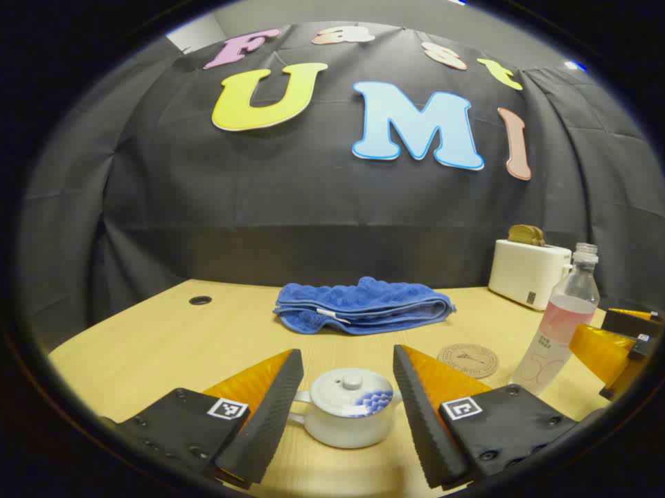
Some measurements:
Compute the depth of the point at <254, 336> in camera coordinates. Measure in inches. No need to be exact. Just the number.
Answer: 13
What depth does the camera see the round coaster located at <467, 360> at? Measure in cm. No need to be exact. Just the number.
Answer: 23
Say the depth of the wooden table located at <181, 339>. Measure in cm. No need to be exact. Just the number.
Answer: 28
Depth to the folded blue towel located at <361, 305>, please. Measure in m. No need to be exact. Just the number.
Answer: 0.41
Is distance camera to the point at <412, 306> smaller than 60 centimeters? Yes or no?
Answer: Yes.
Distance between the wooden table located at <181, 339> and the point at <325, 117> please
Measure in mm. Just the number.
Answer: 670
